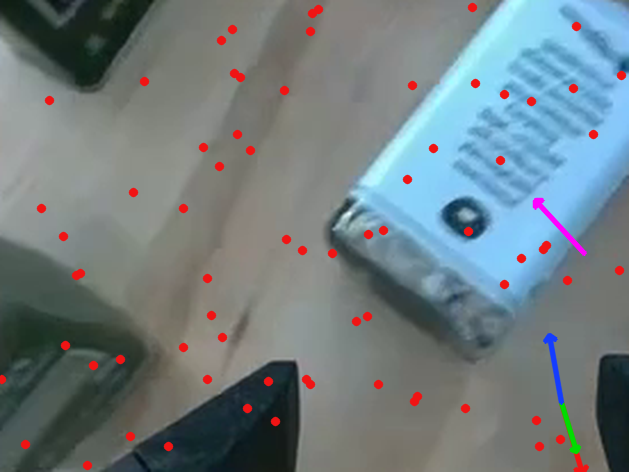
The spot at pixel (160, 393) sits 7.4 in from the camera.
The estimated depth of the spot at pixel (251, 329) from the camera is 7.4 in.
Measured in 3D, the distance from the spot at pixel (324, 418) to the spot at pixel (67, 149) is 3.9 in.
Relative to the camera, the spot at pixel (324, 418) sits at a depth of 7.2 in.
